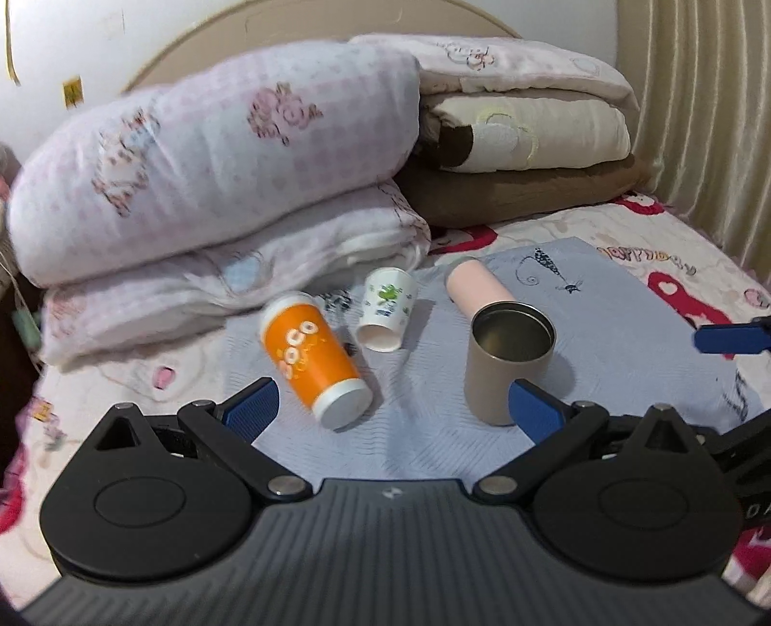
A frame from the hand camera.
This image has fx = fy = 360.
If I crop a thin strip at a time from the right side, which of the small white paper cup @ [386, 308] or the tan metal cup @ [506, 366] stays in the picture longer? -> the small white paper cup
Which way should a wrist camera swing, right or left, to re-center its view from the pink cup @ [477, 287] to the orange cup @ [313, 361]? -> left
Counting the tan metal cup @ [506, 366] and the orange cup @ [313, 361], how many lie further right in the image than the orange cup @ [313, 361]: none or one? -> one
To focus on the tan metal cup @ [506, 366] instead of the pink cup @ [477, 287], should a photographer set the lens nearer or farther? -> nearer
